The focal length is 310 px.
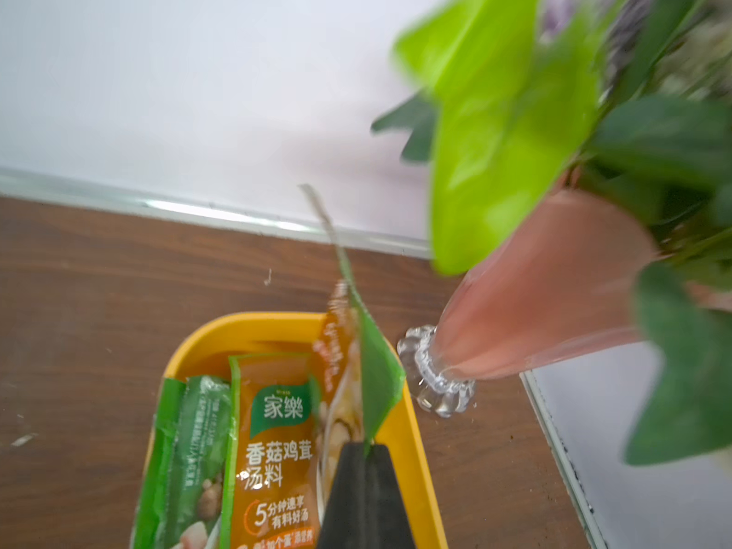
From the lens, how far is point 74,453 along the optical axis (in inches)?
7.79

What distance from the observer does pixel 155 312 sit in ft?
0.896

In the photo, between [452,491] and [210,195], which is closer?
[452,491]

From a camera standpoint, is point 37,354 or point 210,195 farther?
point 210,195

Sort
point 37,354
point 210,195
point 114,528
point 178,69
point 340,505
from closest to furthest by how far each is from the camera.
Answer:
1. point 340,505
2. point 114,528
3. point 37,354
4. point 178,69
5. point 210,195

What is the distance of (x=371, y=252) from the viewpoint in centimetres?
44.5

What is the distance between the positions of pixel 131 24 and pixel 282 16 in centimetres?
11.5

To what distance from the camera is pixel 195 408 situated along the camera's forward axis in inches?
6.99

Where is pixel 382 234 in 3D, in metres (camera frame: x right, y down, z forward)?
(0.022, -0.054, 0.450)

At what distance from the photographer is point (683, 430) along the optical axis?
96mm

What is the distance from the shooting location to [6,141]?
269 millimetres

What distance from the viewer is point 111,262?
0.931ft

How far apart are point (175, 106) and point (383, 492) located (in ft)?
1.092

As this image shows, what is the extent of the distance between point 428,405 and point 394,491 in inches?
10.77

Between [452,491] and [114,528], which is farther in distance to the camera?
[452,491]

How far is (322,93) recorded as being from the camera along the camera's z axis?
0.291m

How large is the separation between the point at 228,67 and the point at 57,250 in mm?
222

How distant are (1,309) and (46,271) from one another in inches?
1.60

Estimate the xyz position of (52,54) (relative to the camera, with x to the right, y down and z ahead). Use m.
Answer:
(-0.249, -0.163, 0.230)

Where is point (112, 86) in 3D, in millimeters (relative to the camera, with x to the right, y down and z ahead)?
(-220, -151, 254)

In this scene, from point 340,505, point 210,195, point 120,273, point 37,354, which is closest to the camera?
point 340,505

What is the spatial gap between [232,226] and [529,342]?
328 mm

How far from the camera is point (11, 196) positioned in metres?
0.280
